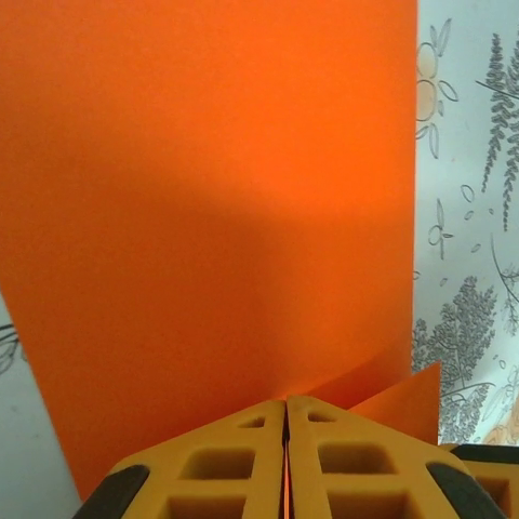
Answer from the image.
Question: My fingers need to get to the sheet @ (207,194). Left or right, up or down, forward or back, by how much each? Use a full sentence.
Answer: The displacement from the fingertips to the sheet in the end-effector frame is 1.5 cm to the left, 4.8 cm up and 0.9 cm forward.

